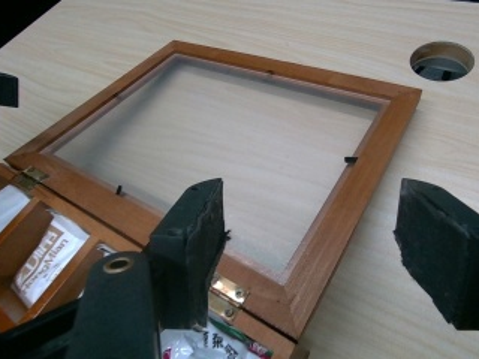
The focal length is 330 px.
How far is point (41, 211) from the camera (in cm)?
21.3
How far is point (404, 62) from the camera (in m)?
0.279
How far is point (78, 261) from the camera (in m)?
0.180
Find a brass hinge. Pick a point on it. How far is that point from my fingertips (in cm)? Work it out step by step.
Where the fingertips would meet: pixel (308, 198), depth ≈ 11.2 cm
Brass hinge: pixel (226, 295), depth ≈ 15.4 cm
Ahead = object depth − fingertip depth = 15.4 − 11.2 = 4.2 cm
Right of the fingertips ≈ -3.5 cm
Down from the fingertips ≈ 4.9 cm
Straight-line distance = √(ahead² + right² + down²) = √(4.2² + (-3.5)² + 4.9²) = 7.3 cm
